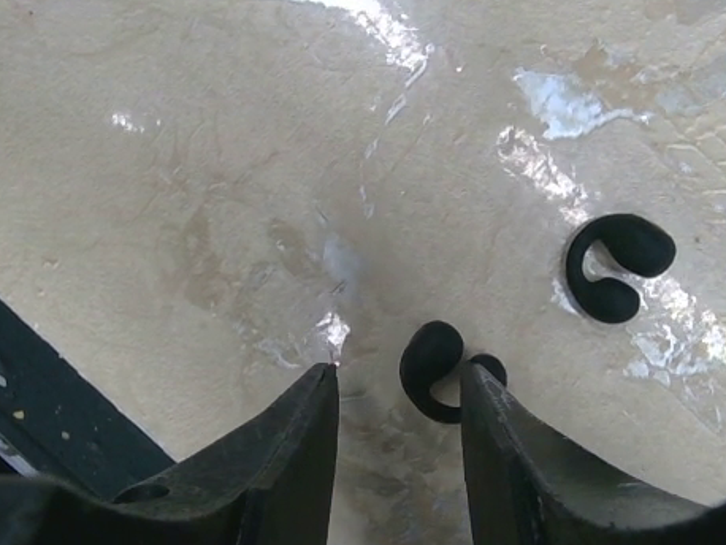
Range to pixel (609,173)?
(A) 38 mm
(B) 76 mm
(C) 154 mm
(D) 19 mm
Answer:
C
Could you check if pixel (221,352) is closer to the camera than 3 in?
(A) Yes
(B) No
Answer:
B
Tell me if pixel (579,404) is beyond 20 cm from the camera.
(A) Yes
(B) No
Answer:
B
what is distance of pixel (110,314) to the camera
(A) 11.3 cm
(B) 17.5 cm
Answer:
B
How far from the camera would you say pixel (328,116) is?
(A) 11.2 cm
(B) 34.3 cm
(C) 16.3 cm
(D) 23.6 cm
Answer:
C
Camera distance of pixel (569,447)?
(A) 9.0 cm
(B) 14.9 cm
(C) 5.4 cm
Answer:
A
